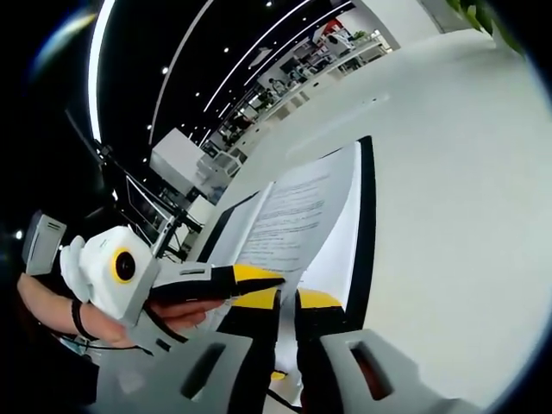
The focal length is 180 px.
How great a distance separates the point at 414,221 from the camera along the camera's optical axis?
11.4 centimetres

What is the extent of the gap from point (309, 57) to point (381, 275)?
5359 mm

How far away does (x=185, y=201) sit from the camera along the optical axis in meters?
4.52

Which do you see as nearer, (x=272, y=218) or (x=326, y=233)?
(x=326, y=233)

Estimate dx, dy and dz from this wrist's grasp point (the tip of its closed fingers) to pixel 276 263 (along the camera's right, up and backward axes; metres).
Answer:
(-0.012, 0.004, -0.069)

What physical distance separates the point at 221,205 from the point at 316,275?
0.60m

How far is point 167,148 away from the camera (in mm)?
3815

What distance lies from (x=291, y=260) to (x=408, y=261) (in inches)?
4.44

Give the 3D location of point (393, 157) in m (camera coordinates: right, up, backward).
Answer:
(0.123, 0.060, -0.170)

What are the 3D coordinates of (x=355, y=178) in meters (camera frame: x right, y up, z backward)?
(0.082, 0.036, -0.192)

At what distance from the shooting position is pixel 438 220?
0.10 m

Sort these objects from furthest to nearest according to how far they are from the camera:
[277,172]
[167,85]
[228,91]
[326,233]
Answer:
[228,91] > [167,85] > [277,172] > [326,233]

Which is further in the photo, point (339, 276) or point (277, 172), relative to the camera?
point (277, 172)

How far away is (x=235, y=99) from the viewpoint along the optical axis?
4819mm

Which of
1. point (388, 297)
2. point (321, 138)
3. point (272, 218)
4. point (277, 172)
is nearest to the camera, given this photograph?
point (388, 297)

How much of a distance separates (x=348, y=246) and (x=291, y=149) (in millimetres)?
374

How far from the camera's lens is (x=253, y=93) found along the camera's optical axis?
4761mm

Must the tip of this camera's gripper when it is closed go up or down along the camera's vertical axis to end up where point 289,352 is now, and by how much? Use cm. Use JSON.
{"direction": "down", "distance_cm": 4.2}

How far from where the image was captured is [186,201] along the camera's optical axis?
452.8 centimetres

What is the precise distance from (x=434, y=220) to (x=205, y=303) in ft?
0.72

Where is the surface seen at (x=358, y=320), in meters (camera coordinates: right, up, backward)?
(0.051, -0.075, -0.100)

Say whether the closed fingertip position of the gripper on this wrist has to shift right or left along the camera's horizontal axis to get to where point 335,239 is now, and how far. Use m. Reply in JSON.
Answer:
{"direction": "right", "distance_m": 0.043}

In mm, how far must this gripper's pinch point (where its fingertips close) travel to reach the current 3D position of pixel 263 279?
41

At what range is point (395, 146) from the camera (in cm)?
17.7

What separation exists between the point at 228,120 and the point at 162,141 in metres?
2.07

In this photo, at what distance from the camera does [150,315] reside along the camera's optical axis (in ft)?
0.35
